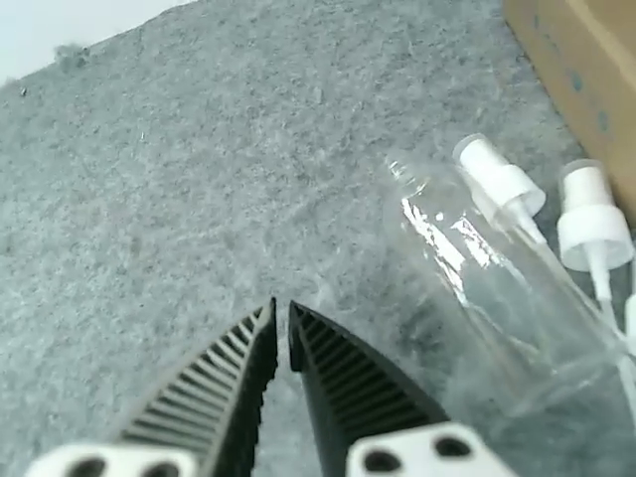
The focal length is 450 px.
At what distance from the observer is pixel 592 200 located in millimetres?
170

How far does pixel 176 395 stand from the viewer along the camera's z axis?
0.09 meters

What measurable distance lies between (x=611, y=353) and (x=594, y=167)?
0.253 ft

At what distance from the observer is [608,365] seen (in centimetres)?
15.0

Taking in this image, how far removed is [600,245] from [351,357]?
0.11 meters

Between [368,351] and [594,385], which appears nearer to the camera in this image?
[368,351]

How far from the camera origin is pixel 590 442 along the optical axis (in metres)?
0.14

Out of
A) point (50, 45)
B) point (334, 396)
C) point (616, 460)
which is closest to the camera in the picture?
point (334, 396)

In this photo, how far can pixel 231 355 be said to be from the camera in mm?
103

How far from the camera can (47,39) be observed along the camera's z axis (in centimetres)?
49.4

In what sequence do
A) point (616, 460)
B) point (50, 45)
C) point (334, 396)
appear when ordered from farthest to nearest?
point (50, 45)
point (616, 460)
point (334, 396)

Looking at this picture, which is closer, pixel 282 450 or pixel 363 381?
pixel 363 381

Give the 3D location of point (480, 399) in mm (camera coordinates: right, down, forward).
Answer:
(59, 57, 163)

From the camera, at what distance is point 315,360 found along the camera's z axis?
0.344 feet

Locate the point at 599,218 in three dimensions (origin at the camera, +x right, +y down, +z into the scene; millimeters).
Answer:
(103, -9, 164)

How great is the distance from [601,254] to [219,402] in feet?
0.47

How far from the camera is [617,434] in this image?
143mm

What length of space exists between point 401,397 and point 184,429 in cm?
4.2

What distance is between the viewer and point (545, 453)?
0.15 meters

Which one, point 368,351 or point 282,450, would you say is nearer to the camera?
point 368,351

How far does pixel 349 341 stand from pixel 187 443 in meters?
0.04

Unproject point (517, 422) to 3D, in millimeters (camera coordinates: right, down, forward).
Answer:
(69, 62, 155)
